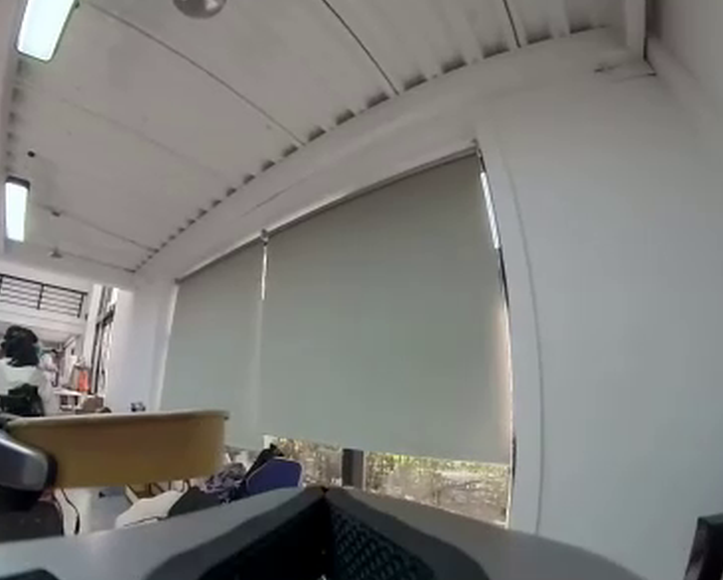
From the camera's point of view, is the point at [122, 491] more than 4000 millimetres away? no
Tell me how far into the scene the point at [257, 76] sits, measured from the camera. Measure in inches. about 59.7 inches
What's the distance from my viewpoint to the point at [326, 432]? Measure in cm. about 162.7 centimetres
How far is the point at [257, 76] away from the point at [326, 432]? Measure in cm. about 210.4 centimetres
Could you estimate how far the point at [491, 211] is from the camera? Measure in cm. about 152.3 centimetres
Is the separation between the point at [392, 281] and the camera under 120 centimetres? no
